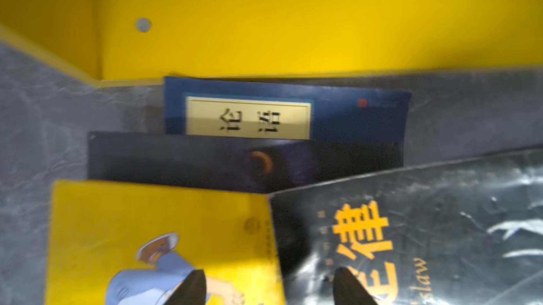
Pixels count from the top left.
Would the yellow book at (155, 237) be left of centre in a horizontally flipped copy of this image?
no
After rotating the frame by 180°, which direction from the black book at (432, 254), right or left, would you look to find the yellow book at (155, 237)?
right
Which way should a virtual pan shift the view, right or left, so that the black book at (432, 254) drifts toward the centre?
right
